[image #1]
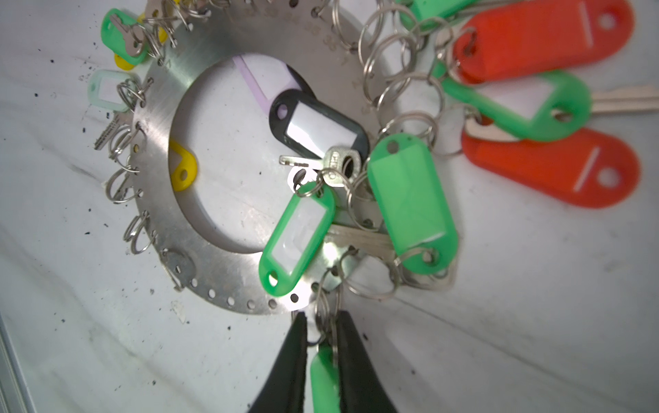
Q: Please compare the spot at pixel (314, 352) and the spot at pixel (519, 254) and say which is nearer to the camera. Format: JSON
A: {"value": "spot at pixel (519, 254)"}
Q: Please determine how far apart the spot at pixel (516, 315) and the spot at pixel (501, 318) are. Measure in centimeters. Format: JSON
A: {"value_cm": 0.4}
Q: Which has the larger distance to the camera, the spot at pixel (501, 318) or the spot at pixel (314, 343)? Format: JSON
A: {"value": "spot at pixel (314, 343)"}
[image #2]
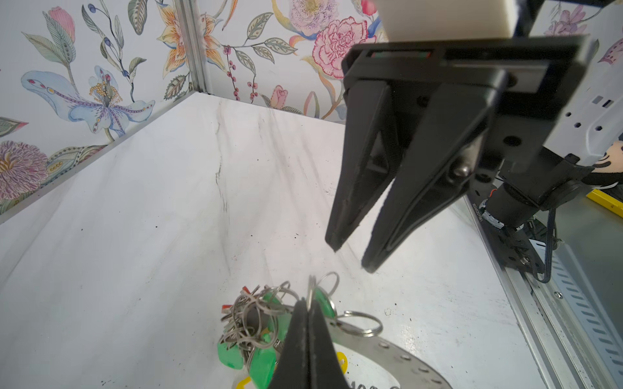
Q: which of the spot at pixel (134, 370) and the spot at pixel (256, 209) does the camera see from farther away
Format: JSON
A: {"value": "spot at pixel (256, 209)"}
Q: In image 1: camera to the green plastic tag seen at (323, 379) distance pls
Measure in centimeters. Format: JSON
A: {"value_cm": 8.8}
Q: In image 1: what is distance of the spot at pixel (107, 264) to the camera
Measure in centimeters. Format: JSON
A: {"value_cm": 15.1}
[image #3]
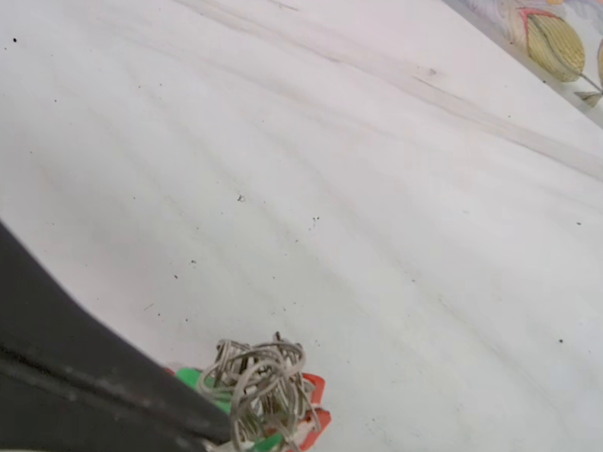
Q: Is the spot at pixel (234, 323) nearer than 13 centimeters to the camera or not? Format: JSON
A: {"value": false}
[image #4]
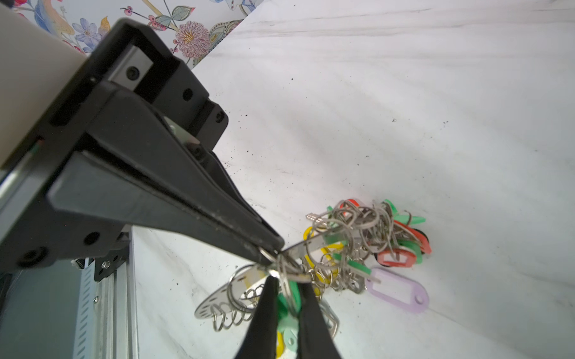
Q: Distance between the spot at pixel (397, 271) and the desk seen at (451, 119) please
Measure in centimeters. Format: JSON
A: {"value_cm": 15.9}
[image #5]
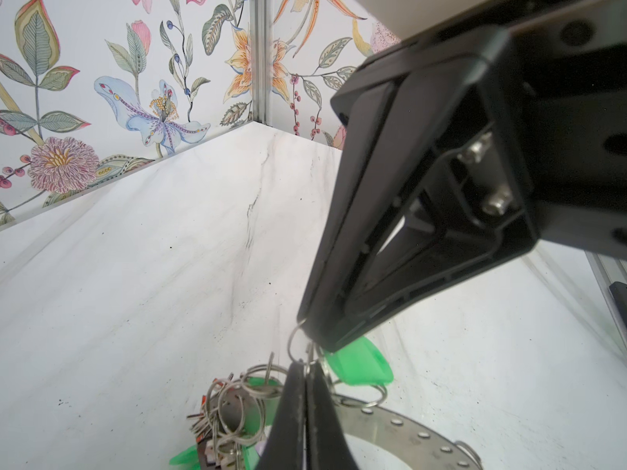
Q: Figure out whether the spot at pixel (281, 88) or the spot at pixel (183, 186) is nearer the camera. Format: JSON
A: {"value": "spot at pixel (183, 186)"}
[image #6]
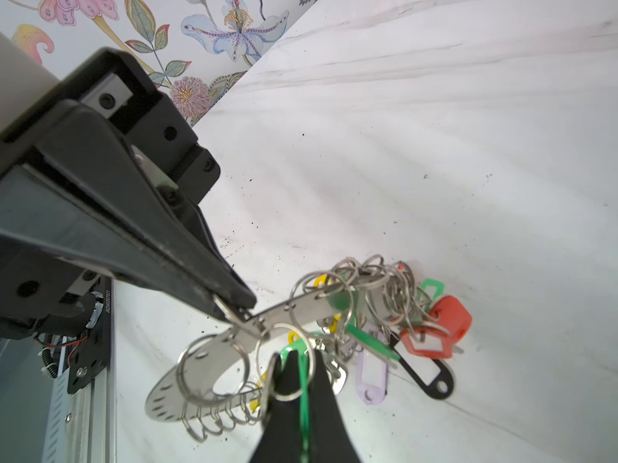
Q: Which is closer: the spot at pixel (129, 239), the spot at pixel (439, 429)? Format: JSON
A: {"value": "spot at pixel (129, 239)"}
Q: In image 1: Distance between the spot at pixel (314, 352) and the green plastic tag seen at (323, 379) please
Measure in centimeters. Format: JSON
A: {"value_cm": 1.4}
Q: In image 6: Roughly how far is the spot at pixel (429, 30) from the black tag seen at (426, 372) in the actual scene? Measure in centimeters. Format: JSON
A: {"value_cm": 38.5}
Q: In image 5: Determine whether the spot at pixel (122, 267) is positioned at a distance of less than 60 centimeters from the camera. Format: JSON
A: {"value": true}
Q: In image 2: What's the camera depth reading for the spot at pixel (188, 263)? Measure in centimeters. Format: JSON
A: {"value_cm": 29.0}
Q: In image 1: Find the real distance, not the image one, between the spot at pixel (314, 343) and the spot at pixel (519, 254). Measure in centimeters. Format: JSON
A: {"value_cm": 8.6}
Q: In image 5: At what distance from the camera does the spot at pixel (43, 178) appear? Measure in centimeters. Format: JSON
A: {"value_cm": 37.0}
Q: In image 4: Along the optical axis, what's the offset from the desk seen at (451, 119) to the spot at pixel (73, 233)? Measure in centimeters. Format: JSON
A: {"value_cm": -13.4}
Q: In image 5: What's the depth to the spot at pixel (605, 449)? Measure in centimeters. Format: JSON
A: {"value_cm": 23.3}
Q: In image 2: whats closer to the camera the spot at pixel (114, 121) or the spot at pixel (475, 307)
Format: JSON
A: {"value": "spot at pixel (475, 307)"}
